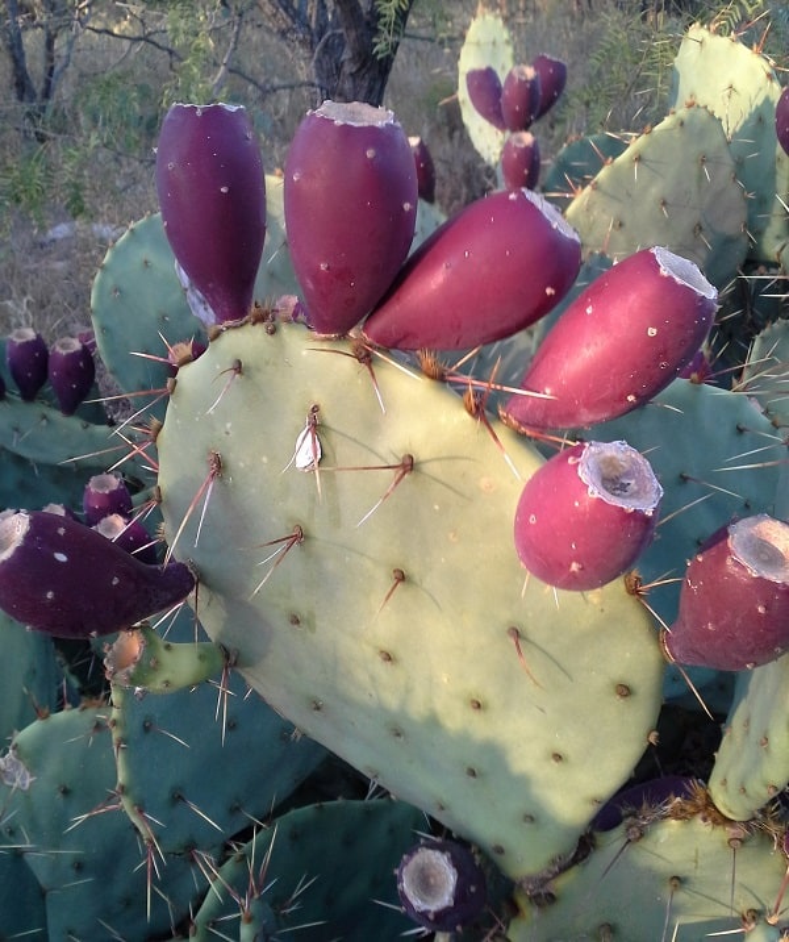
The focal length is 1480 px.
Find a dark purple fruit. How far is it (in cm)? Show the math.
Pixel: (347, 209)
Edge pixels: (339, 333), (355, 101)
Apparent size = sqrt((355 - 339)**2 + (333 - 101)**2) = 233 px
Real size ~ 7.3 cm
Depth = focal length * real size / apparent size = 1480 * 7.3 / 233 = 46.4 cm
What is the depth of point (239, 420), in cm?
55.4
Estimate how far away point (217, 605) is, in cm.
60.9
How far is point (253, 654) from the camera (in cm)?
61.3
